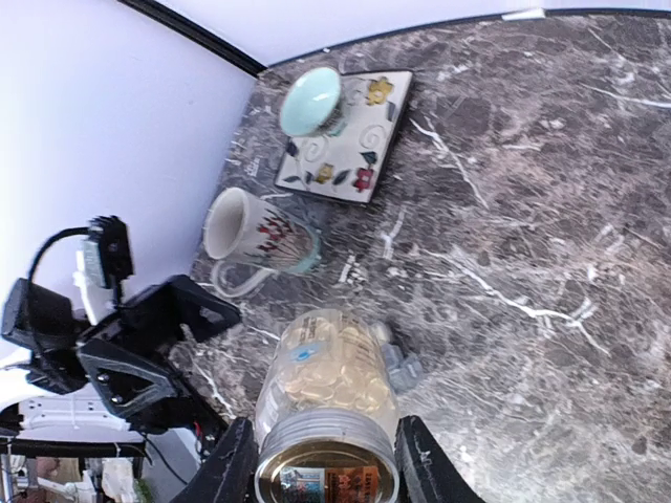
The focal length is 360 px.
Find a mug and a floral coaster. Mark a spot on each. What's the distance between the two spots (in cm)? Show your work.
Mug: at (247, 231), depth ≈ 40.7 cm
Floral coaster: at (339, 167), depth ≈ 50.7 cm
Difference across the image ≈ 14.6 cm
Depth difference = 50.7 - 40.7 = 10.0 cm
Distance = √(difference across the image² + depth difference²) = √(14.6² + 10.0²) = 17.7 cm
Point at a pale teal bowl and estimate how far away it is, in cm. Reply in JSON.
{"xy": [312, 99], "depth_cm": 52.0}
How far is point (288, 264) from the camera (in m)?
0.479
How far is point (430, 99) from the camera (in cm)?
43.5
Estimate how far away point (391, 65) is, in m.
0.495
